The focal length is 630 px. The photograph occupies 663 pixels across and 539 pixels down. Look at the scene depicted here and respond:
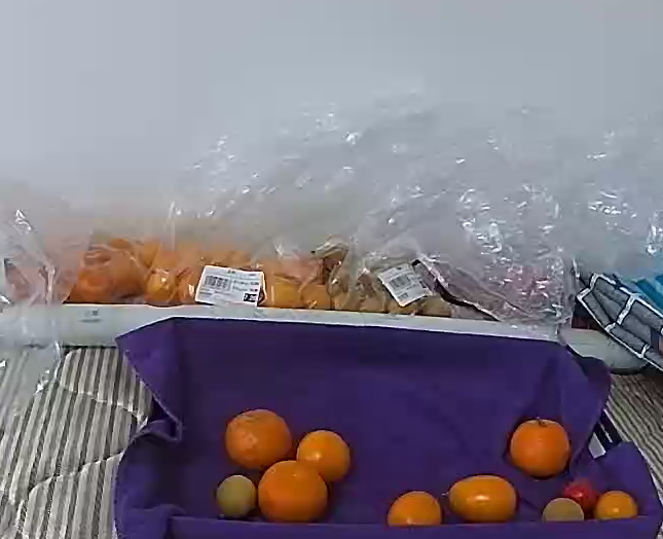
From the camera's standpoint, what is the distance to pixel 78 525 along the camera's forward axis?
327 millimetres

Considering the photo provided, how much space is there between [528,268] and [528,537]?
0.289m

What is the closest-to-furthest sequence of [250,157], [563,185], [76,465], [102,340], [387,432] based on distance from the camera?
[76,465]
[387,432]
[102,340]
[563,185]
[250,157]

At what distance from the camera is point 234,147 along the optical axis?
1.915 feet

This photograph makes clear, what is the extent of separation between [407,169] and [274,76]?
154 mm

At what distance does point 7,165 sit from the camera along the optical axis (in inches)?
22.13

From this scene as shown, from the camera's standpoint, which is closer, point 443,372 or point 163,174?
point 443,372

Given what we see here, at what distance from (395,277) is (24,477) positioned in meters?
0.358

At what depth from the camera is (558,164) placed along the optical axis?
21.02 inches

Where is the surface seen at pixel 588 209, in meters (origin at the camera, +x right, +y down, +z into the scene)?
(0.221, -0.058, 0.514)

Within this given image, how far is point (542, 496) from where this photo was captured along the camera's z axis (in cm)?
38.7

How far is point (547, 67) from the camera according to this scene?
637 mm

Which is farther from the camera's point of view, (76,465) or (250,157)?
(250,157)

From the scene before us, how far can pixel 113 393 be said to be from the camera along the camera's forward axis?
44.4 cm

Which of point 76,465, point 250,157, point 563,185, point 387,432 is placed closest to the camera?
point 76,465

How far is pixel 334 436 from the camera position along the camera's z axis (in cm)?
38.3

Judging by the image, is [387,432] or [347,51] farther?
[347,51]

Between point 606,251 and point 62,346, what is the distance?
46.6 centimetres

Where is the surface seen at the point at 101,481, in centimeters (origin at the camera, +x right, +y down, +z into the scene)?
(-14.5, 13.0, 36.1)

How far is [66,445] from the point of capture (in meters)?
0.385

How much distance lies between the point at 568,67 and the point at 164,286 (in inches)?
19.09

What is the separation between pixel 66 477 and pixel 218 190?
31.1cm

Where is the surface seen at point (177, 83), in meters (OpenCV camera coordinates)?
(-0.141, -0.180, 0.571)
